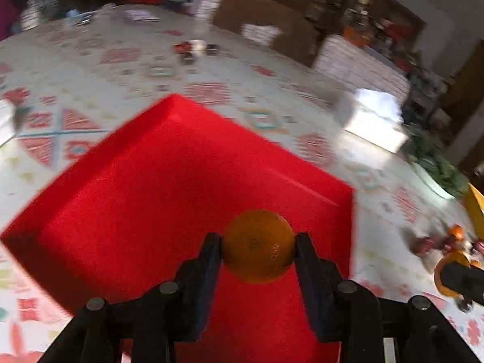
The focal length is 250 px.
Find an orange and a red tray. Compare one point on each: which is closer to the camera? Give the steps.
Orange: pixel (258, 246), depth ≈ 10.6 cm
Red tray: pixel (129, 201), depth ≈ 18.3 cm
Compare the depths: 10.6 < 18.3
Closer to the camera: orange
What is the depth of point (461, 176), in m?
0.451
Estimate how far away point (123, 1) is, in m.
2.200
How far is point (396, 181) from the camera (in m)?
0.399
